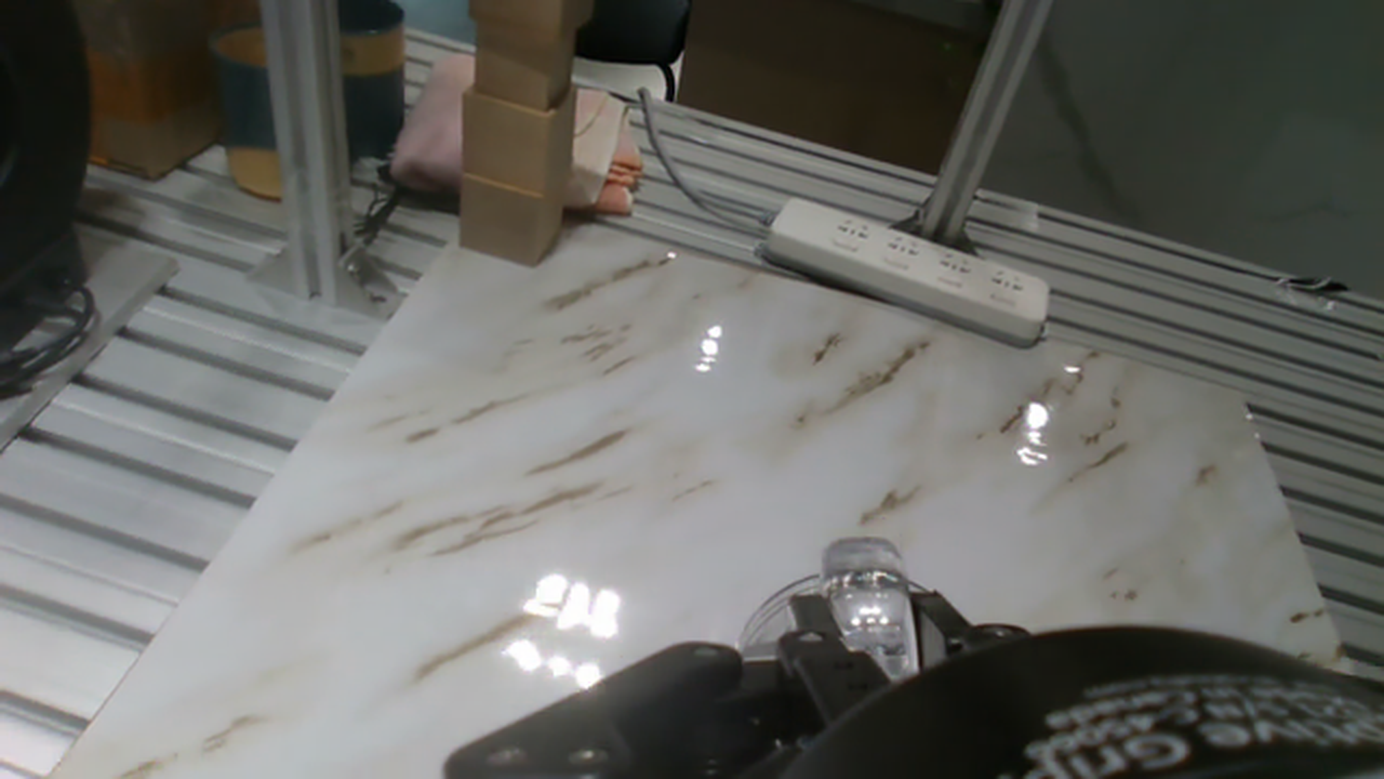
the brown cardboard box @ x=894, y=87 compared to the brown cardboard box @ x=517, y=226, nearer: The brown cardboard box @ x=517, y=226.
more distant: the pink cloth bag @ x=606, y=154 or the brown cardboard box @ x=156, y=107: The pink cloth bag.
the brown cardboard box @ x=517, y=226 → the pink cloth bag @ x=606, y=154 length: 14.9 centimeters.
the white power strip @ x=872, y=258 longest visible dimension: 22.1 centimeters.
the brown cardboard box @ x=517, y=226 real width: 7.1 centimeters.
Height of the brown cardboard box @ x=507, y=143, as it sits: 11.2 centimeters.
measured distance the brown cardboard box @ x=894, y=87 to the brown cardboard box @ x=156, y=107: 180.1 centimeters.
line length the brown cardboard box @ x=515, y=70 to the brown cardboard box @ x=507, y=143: 5.2 centimeters.
